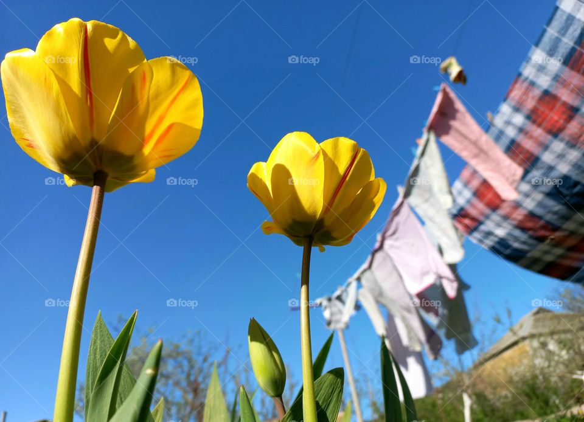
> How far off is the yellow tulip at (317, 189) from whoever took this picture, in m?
0.279 metres from the camera.
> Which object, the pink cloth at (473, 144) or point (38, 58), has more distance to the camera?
The pink cloth at (473, 144), I'd say.
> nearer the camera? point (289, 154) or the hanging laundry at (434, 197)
That would be point (289, 154).
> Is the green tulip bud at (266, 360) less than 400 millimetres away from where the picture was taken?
yes
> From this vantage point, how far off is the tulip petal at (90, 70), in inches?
Its depth is about 8.9 inches.
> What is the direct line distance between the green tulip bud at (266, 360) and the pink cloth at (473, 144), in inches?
approx 54.8 inches
